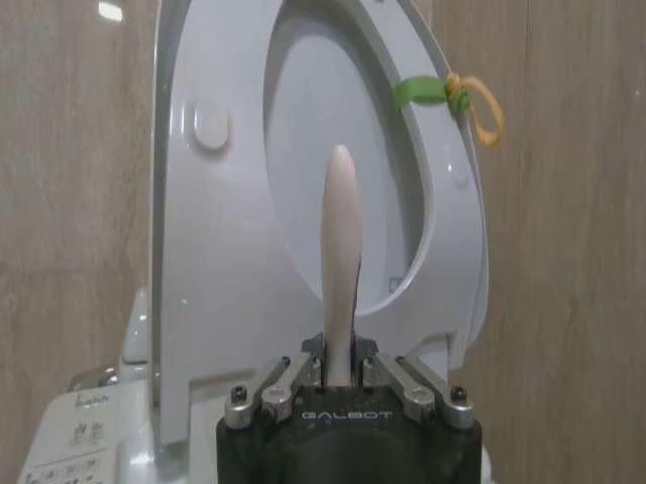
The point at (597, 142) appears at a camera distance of 0.565 m.
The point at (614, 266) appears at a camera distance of 0.543 m.
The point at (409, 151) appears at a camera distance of 0.419 m.
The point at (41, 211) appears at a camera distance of 0.456 m.
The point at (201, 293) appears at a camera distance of 0.266 m.
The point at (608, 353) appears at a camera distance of 0.546 m.
